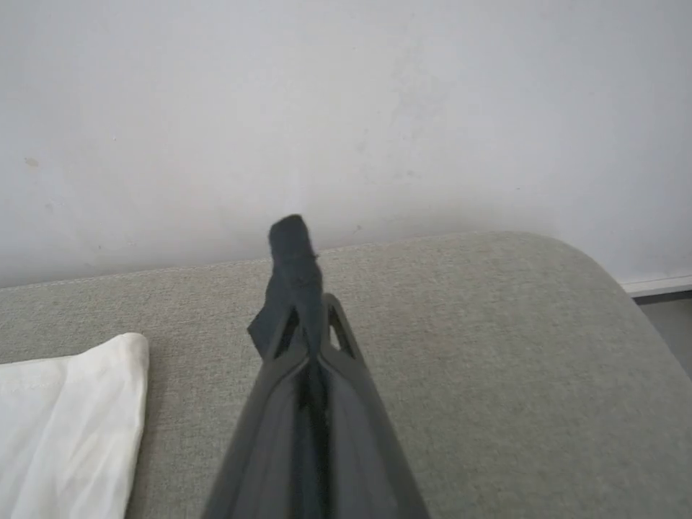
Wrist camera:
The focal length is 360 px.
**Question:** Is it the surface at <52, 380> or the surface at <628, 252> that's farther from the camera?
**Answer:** the surface at <628, 252>

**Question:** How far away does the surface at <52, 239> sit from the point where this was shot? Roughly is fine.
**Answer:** 13 inches

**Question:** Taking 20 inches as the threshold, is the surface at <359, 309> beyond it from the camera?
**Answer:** no

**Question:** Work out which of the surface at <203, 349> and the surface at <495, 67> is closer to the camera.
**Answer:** the surface at <203, 349>

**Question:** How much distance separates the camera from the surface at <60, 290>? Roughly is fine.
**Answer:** 10 inches

